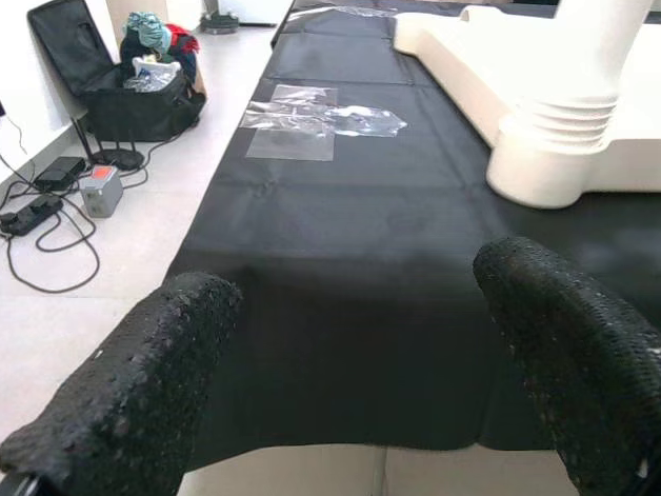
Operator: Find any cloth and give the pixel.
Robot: [341, 237]
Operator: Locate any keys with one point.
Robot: not in frame
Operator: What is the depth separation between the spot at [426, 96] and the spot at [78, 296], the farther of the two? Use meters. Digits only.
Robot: 0.626
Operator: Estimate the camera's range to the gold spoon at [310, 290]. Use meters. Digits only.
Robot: no gold spoon visible
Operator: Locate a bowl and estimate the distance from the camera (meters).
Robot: not in frame
